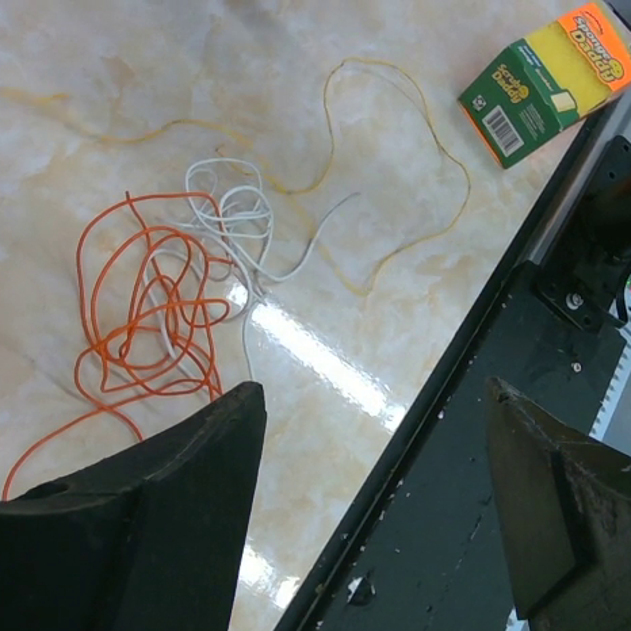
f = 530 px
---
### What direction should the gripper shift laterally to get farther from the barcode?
left

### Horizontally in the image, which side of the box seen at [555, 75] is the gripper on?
left

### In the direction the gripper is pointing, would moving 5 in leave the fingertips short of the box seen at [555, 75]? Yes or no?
Yes.

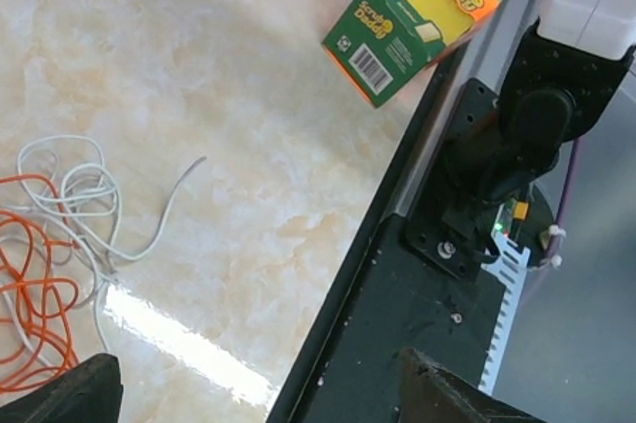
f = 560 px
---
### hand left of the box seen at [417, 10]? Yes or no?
Yes.

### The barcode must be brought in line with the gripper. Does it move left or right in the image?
left

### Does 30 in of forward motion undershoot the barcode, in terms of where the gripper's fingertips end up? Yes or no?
No.

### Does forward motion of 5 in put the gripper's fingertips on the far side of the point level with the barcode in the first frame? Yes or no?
No.

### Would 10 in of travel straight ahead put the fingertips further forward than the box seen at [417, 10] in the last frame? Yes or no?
No.

